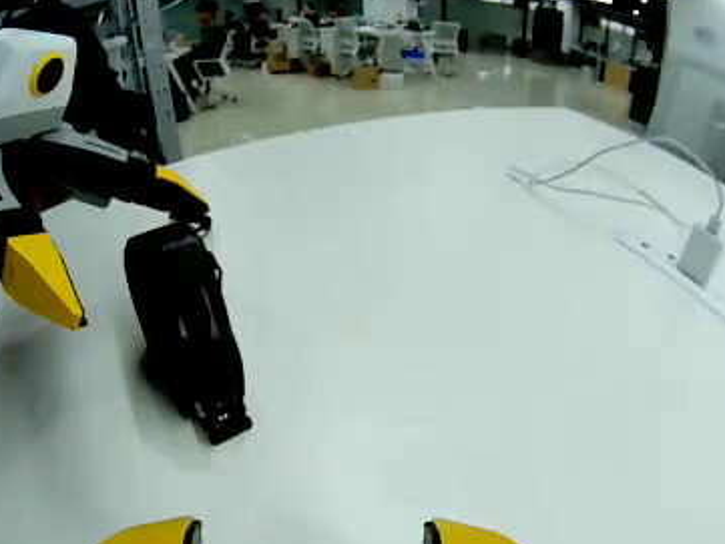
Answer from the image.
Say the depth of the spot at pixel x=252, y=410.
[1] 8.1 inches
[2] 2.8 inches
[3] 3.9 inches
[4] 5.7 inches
1
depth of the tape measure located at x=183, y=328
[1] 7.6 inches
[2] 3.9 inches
1
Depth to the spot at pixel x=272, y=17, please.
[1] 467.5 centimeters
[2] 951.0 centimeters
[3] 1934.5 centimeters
1
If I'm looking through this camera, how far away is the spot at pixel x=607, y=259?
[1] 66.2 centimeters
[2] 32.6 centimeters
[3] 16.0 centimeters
2
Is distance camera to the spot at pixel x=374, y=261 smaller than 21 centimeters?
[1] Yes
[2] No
2
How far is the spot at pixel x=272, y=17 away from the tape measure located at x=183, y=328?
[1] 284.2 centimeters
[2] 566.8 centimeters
2
